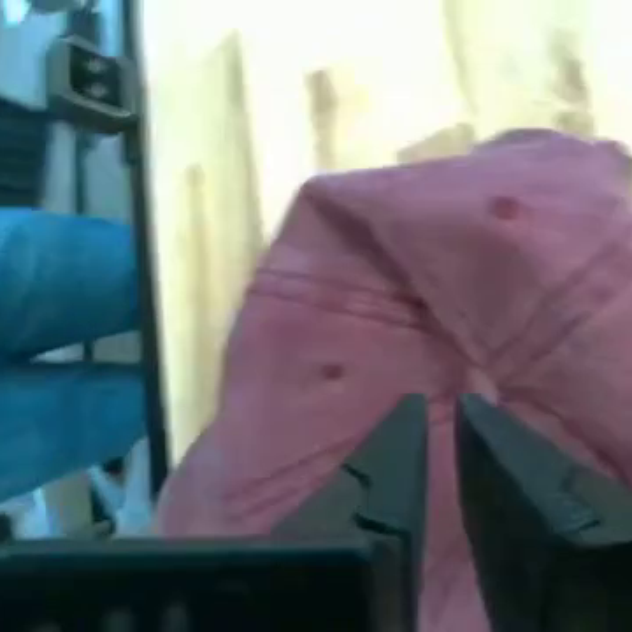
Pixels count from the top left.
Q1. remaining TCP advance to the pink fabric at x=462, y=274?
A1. 7.9 cm.

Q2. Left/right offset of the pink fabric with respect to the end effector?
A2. Right by 1.2 cm.

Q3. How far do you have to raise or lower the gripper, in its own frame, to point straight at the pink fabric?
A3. Up by 0.4 cm.

